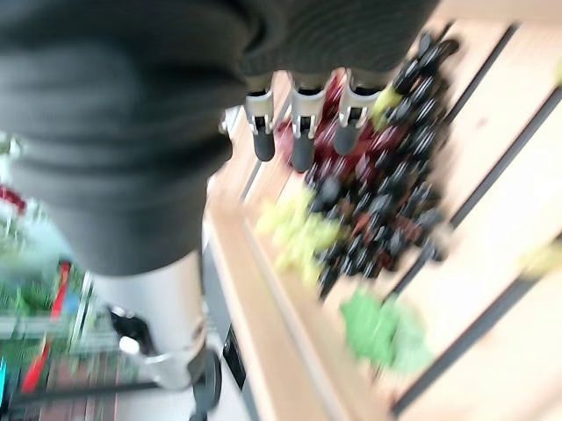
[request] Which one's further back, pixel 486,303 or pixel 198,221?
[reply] pixel 486,303
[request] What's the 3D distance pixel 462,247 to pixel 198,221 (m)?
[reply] around 0.192 metres
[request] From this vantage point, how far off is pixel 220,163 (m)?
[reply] around 0.063 metres
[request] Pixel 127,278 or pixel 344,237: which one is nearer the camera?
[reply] pixel 127,278
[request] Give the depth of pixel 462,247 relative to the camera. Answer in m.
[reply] around 0.188 metres
